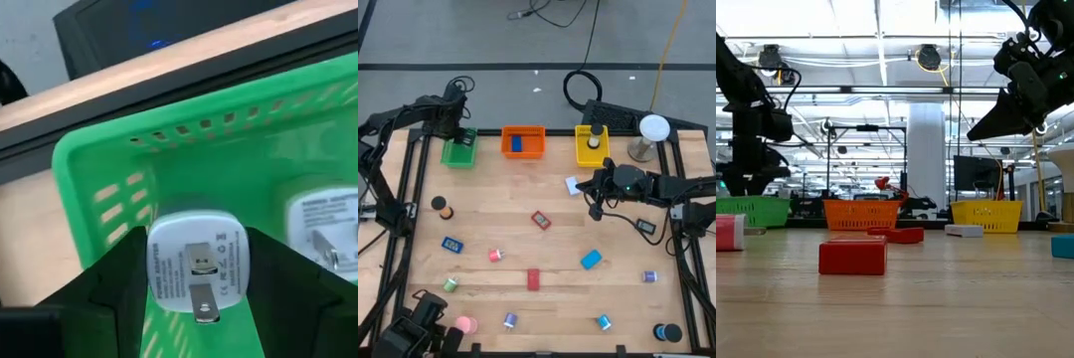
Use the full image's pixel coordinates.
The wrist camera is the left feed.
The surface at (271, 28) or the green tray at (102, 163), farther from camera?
the surface at (271, 28)
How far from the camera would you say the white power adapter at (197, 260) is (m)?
0.089 m
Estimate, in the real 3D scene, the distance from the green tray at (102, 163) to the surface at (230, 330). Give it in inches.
4.0 in
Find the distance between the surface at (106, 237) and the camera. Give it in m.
0.099 m
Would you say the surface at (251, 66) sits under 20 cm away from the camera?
yes
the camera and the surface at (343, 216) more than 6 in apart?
no
